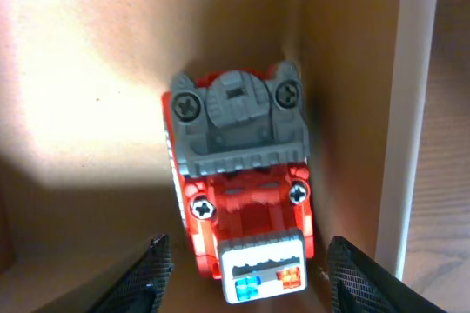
<question>the move, not forward, that aims the claw at the toy near <238, 134>?</question>
<answer>You'd go 0.3 cm left and 3.0 cm up.</answer>
<question>With 1.8 cm more along my pointing direction, would I still be short of the toy near <238, 134>? Reply YES or NO.</question>
<answer>YES.</answer>
